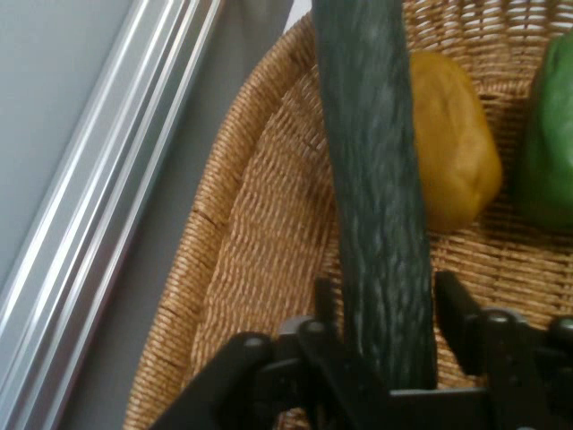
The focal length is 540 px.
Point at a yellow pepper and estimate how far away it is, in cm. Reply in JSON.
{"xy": [452, 152], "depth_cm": 23.5}
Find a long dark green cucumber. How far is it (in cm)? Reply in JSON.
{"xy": [372, 161], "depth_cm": 16.4}
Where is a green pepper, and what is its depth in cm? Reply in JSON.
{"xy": [551, 152], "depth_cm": 22.0}
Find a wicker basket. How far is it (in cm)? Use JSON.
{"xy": [234, 270], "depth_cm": 28.1}
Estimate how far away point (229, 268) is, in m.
0.281
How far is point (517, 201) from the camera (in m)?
0.251
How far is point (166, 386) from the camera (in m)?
0.255
